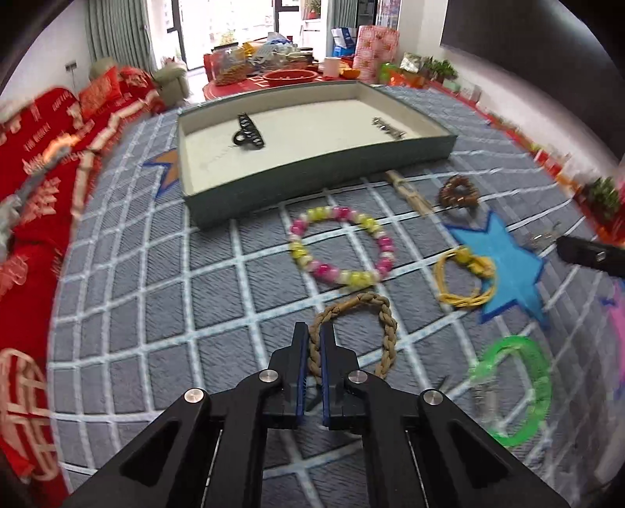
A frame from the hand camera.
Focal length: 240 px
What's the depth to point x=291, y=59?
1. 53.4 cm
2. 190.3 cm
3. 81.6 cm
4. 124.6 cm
3. 81.6 cm
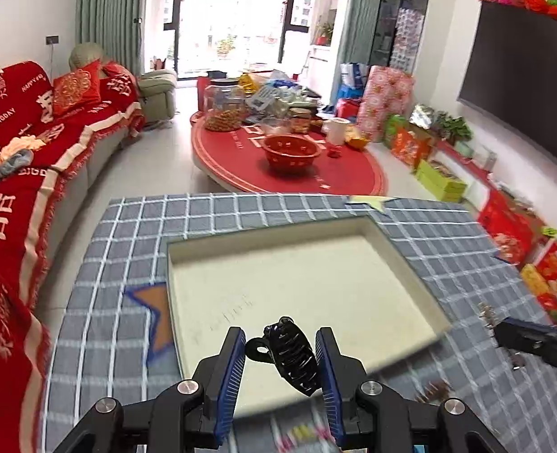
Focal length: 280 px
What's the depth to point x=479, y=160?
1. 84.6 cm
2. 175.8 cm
2. 175.8 cm
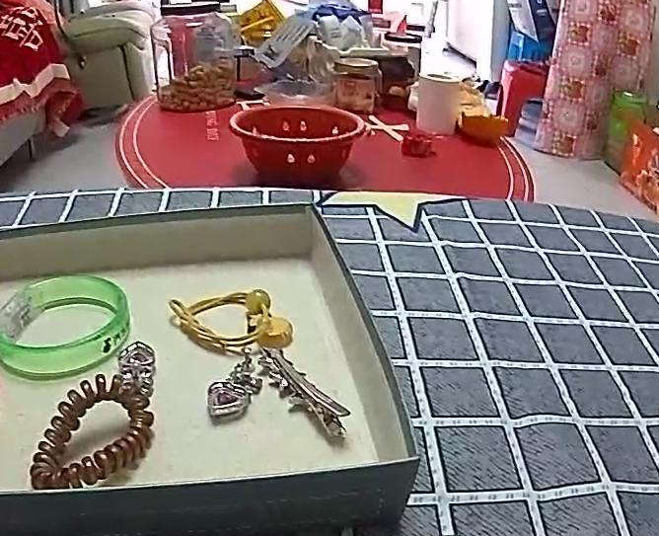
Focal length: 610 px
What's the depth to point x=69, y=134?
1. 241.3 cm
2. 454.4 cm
1. 241.3 cm
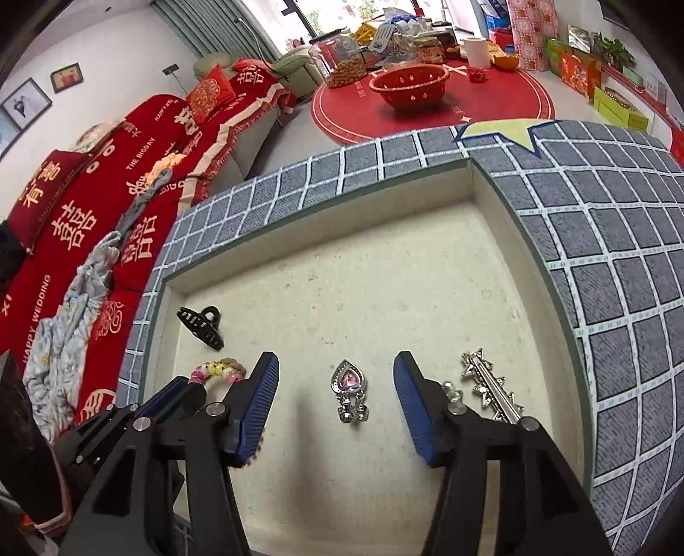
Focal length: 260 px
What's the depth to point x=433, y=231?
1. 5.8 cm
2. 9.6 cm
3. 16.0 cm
3. 16.0 cm
